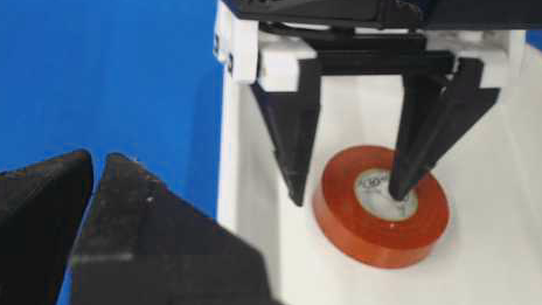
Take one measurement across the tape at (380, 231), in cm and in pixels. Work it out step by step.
Real size ~ 6.7 cm
Edges: (322, 173), (434, 242)
Apparent size = sqrt((434 - 322)**2 + (242 - 173)**2) = 132 px
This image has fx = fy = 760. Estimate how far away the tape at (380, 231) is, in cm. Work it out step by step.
Depth = focal length * real size / apparent size = 760 * 6.7 / 132 = 38.6 cm
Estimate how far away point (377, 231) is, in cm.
38.2
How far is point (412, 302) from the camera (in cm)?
38.1
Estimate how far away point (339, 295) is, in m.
0.38
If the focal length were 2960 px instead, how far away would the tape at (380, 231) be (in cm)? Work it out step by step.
Depth = focal length * real size / apparent size = 2960 * 6.7 / 132 = 150.2 cm
